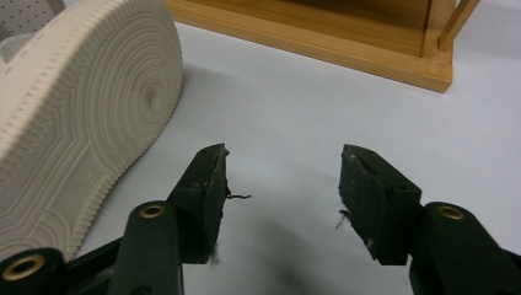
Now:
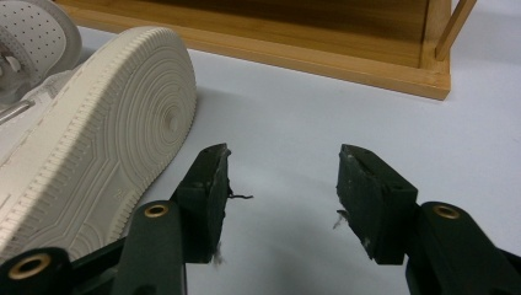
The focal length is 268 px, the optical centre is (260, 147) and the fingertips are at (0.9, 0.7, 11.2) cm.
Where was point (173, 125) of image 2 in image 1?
[155, 105]
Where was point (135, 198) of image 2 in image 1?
[110, 183]
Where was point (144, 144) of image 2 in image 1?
[120, 123]
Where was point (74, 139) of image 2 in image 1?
[32, 113]
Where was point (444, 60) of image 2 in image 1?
[447, 51]
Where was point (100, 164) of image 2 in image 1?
[65, 143]
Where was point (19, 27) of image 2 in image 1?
out of view
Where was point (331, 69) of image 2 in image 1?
[329, 53]
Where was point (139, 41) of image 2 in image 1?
[115, 3]
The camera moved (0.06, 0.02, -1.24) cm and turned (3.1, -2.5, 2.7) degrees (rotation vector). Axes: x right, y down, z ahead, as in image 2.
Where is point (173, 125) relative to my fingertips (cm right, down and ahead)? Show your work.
Same point in image 1: (155, 105)
Lens distortion: small
With the camera's turn undone = (155, 105) rotated by (-3.1, 2.5, -2.7) degrees = (167, 125)
Disparity in x = 167 − 173 = -6 px, too small to triangulate
Estimated depth ≈ 16.9 cm
Right of the camera = (x − centre x) × depth / focal length = (173 − 260) × 16.9 / 268 = -5.5 cm
Down from the camera = (y − centre y) × depth / focal length = (125 − 147) × 16.9 / 268 = -1.4 cm
From the fingertips = (right, down, depth) − fingertips = (-5.5, -1.4, 16.9) − (0.9, 0.7, 11.2) = (-6.4, -2.1, 5.7) cm
Would closing now pinch that exact spot? no
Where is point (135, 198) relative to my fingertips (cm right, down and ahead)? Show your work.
Same point in image 1: (110, 183)
Lens distortion: small
With the camera's turn undone = (110, 183) rotated by (-3.1, 2.5, -2.7) degrees = (126, 204)
Disparity in x = 126 − 135 = -9 px, too small to triangulate
Estimated depth ≈ 14.8 cm
Right of the camera = (x − centre x) × depth / focal length = (135 − 260) × 14.8 / 268 = -6.9 cm
Down from the camera = (y − centre y) × depth / focal length = (198 − 147) × 14.8 / 268 = 2.8 cm
From the fingertips = (right, down, depth) − fingertips = (-6.9, 2.8, 14.8) − (0.9, 0.7, 11.2) = (-7.8, 2.1, 3.6) cm
Would closing now pinch that exact spot? no
